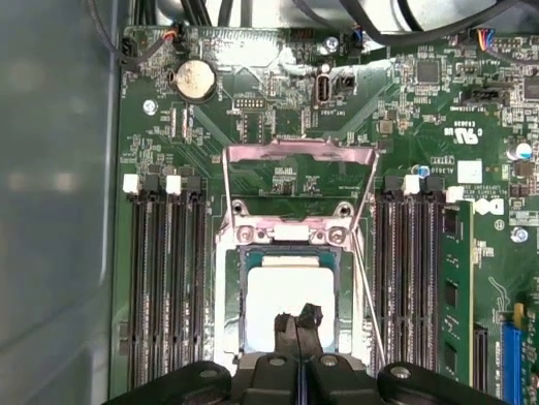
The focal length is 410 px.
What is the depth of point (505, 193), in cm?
21.6
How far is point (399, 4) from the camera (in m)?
0.226
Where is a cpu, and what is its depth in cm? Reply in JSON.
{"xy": [273, 290], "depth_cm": 20.4}
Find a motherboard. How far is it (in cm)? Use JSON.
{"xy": [438, 116], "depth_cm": 21.8}
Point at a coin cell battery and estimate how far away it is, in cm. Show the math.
Pixel: (192, 80)
Edge pixels: (180, 62), (210, 97)
Span in pixels = √((210 - 180)² + (97 - 62)²) = 46 px
Actual span ≈ 2.3 cm
Distance = focal length · actual span / span in pixels = 410 · 2.3 / 46 = 20.5 cm
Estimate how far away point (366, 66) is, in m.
0.219
